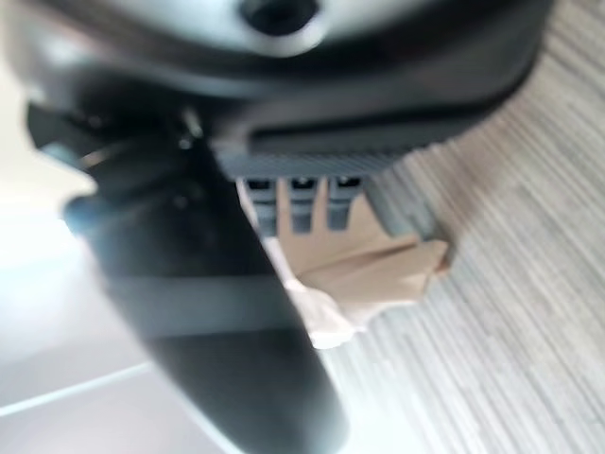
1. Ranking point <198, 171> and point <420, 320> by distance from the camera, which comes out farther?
point <420, 320>
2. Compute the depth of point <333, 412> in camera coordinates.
3.0 inches
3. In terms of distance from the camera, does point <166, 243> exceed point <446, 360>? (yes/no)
no
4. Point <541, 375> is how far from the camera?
26.6 inches
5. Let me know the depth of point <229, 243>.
2.6 inches
